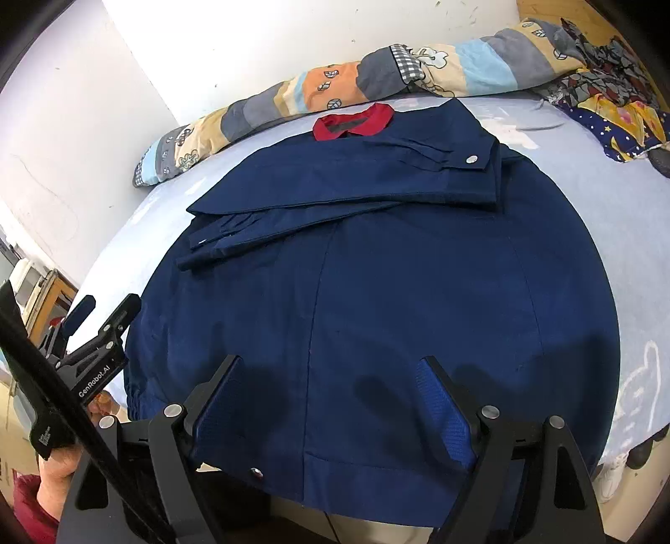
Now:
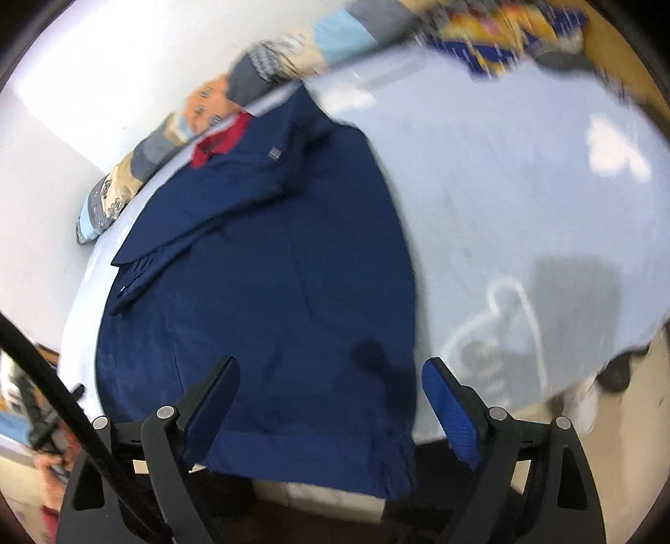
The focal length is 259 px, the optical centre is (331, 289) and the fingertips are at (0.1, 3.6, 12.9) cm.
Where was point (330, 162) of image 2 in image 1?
[521, 192]
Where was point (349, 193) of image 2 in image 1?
[560, 231]
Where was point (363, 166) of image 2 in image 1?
[568, 209]
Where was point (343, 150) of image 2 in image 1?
[538, 185]
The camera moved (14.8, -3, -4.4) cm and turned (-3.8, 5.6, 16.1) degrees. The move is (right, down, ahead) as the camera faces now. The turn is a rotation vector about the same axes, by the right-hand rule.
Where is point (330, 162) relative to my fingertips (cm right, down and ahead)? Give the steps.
Same point in image 1: (521, 192)
Lens distortion: too large to triangulate
Depth by eye ≈ 24.3 cm
Right of the camera ≈ -0.2 cm
Down from the camera ≈ -13.0 cm
From the fingertips = (right, down, depth) - fingertips = (-0.2, -13.0, 24.3) - (0.1, 3.6, 12.9) = (-0.3, -16.6, 11.4) cm
Between the fingers? no
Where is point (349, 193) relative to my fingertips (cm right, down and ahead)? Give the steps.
Same point in image 1: (560, 231)
Lens distortion: too large to triangulate
Depth by eye ≈ 21.4 cm
Right of the camera ≈ 1.5 cm
Down from the camera ≈ -8.3 cm
From the fingertips = (right, down, depth) - fingertips = (1.5, -8.3, 21.4) - (0.1, 3.6, 12.9) = (1.4, -11.9, 8.5) cm
Between the fingers? no
